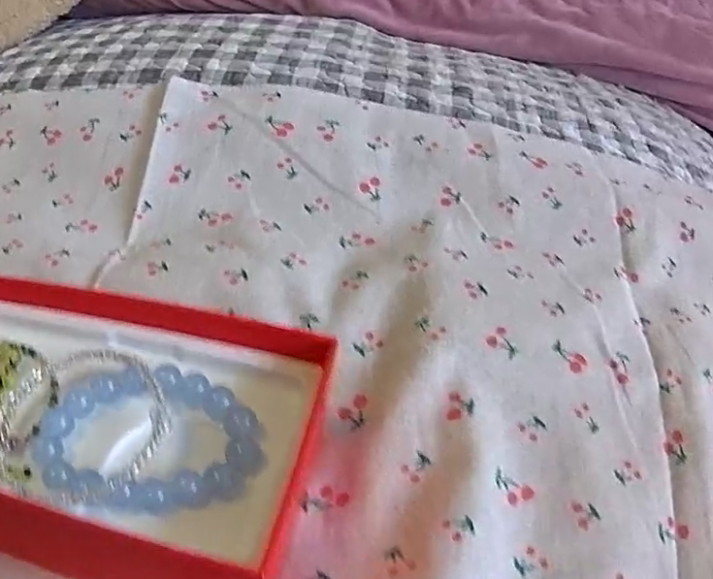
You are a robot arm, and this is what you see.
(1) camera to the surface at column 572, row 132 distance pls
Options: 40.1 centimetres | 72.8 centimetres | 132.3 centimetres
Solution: 40.1 centimetres
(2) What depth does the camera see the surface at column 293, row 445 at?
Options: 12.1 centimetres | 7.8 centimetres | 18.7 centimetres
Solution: 18.7 centimetres
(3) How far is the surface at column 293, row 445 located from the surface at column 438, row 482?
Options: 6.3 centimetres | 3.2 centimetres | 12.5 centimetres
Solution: 6.3 centimetres
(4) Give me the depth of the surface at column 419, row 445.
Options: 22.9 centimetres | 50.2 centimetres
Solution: 22.9 centimetres
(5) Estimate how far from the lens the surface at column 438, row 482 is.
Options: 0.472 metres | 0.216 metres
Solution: 0.216 metres
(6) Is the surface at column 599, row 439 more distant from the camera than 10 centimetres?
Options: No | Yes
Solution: Yes
